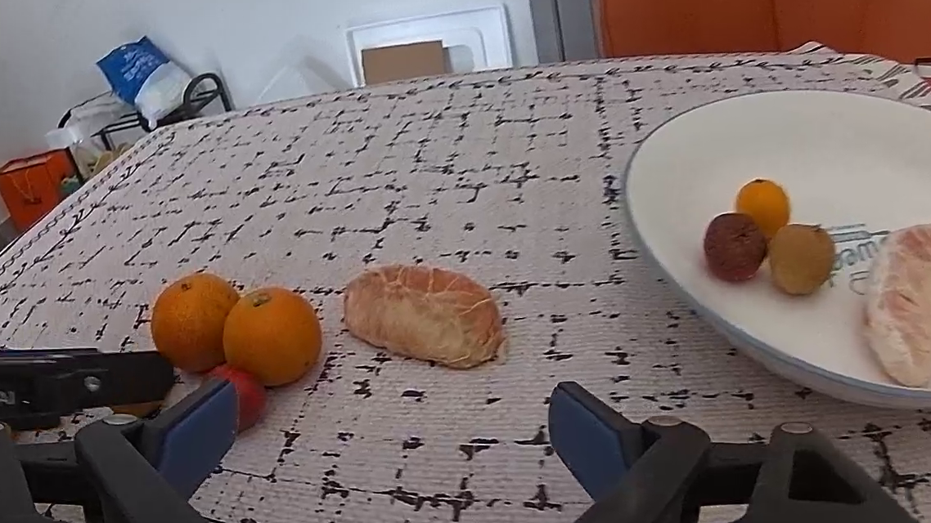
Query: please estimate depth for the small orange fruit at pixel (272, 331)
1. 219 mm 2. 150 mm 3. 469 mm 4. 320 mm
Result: 1
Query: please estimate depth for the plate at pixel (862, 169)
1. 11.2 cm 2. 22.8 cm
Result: 2
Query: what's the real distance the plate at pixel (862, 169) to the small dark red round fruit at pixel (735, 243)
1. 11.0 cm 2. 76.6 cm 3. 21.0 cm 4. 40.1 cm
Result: 1
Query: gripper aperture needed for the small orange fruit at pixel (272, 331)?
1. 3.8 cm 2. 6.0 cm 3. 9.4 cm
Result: 1
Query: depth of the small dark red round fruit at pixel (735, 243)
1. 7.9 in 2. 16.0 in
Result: 1
